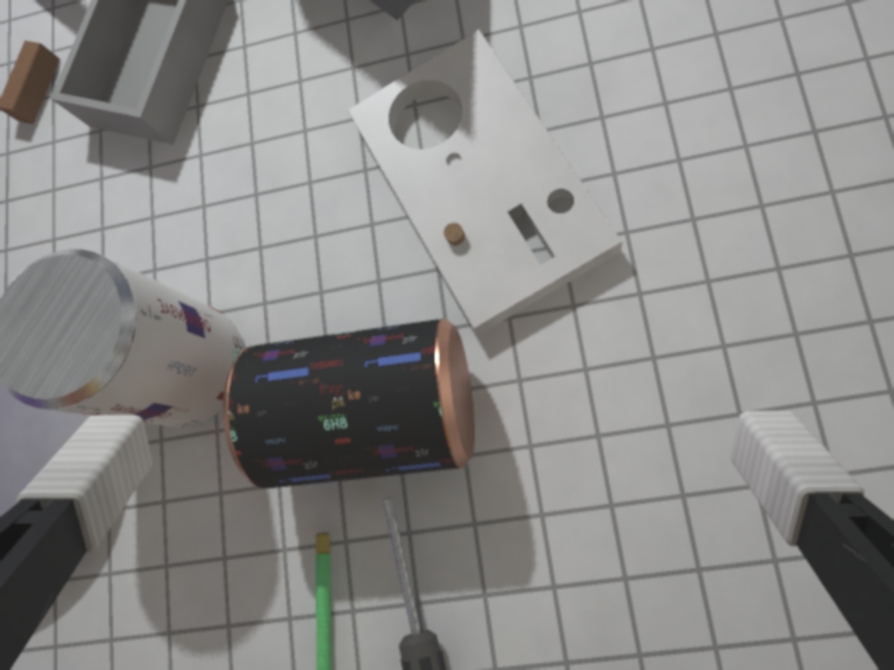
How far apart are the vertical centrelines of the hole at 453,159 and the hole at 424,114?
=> 3 cm
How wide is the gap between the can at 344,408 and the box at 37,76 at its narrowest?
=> 26 cm
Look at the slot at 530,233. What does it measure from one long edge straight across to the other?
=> 1 cm
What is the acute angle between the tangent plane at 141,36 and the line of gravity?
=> 90 degrees
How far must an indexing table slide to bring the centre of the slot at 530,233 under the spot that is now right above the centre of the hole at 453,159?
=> 6 cm
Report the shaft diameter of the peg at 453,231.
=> 1 cm
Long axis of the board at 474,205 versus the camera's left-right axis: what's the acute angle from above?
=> 61 degrees
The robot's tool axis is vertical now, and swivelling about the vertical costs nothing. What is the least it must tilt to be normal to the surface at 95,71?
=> 90 degrees
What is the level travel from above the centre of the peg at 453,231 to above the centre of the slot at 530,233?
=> 4 cm
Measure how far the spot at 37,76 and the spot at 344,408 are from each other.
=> 35 cm
